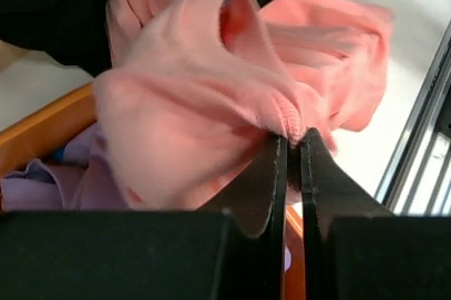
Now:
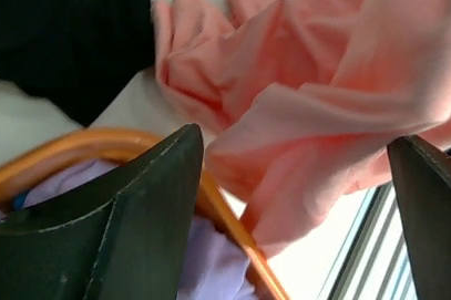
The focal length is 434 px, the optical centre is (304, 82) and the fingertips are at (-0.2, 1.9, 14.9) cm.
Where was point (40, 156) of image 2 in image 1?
[64, 104]
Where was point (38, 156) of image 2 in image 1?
[63, 104]
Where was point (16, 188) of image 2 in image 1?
[54, 143]
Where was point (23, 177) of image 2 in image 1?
[57, 131]
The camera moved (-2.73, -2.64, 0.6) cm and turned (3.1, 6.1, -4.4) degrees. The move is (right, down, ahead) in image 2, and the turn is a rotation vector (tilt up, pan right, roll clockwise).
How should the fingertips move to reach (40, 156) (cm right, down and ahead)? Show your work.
Same point in image 1: (64, 104)
Lens distortion: small
Without the rotation = (64, 104) rotated by (-3.1, -6.1, 4.4) degrees = (-3, 108)
Shift in y = 108 - 156 = -48 px
Pixels from centre = 108 - 82 = 26 px
Depth = (focal length * move down - pixels from centre * move ahead) / shift = (434 * (-2.64) - 26 * 0.6) / (-48) = (-1145.76 - 15.6) / (-48) = -1161.36 / (-48) = 24.2 cm
Right of the camera: about -14.9 cm
Down from the camera: about 4.2 cm
Offset = (right, down, depth) - fingertips = (-14.9, 4.2, 24.2) - (-0.2, 1.9, 14.9) = (-14.7, 2.3, 9.3) cm
If I closed now, would that point be between the fingertips? no
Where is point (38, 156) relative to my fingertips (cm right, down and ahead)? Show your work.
Same point in image 1: (63, 104)
Lens distortion: small
Without the rotation = (63, 104) rotated by (-3.1, -6.1, 4.4) degrees = (-4, 108)
Shift in y = 108 - 156 = -48 px
Pixels from centre = 108 - 82 = 26 px
Depth = (focal length * move down - pixels from centre * move ahead) / shift = (434 * (-2.64) - 26 * 0.6) / (-48) = (-1145.76 - 15.6) / (-48) = -1161.36 / (-48) = 24.2 cm
Right of the camera: about -15.1 cm
Down from the camera: about 4.2 cm
Offset = (right, down, depth) - fingertips = (-15.1, 4.2, 24.2) - (-0.2, 1.9, 14.9) = (-14.9, 2.3, 9.3) cm
If I closed now, would that point be between the fingertips? no
